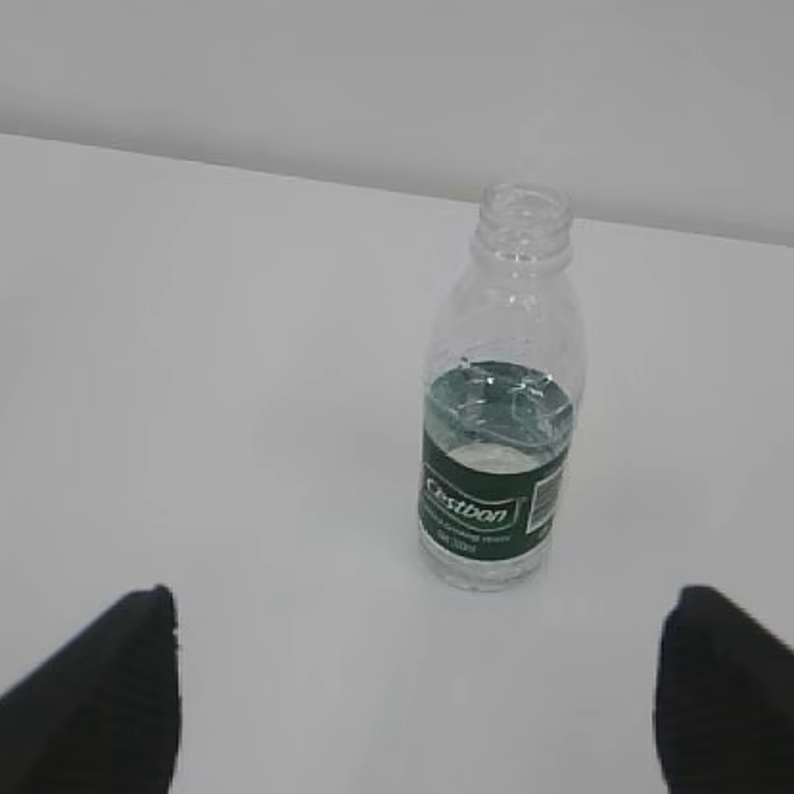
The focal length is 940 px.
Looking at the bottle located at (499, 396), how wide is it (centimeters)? 6
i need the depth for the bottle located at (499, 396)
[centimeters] 32
